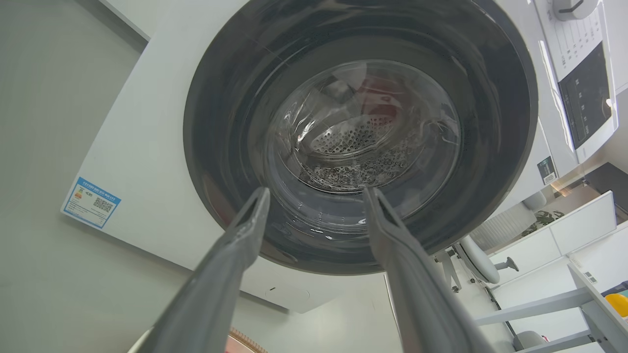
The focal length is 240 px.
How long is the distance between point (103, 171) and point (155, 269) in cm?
25.0

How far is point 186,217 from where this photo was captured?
40.0cm

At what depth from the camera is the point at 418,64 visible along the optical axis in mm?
265

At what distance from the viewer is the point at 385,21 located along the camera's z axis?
0.230 meters

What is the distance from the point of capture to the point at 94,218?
39.9cm

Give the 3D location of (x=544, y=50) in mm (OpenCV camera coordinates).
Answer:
(242, -130, 242)

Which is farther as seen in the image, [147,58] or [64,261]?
[64,261]

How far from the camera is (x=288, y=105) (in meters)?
0.308

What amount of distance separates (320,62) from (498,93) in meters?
0.197

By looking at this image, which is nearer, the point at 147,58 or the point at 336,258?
the point at 147,58

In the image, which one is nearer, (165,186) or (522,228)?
(165,186)

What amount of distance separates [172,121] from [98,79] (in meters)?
0.582

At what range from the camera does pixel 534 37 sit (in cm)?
23.5

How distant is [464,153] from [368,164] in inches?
5.44

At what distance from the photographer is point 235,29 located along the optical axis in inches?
9.19

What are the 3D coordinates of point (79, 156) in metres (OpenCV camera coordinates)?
(-0.503, -0.036, 0.494)

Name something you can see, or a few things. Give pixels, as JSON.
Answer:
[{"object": "knob", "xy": [571, 8]}]

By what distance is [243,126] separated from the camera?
297mm
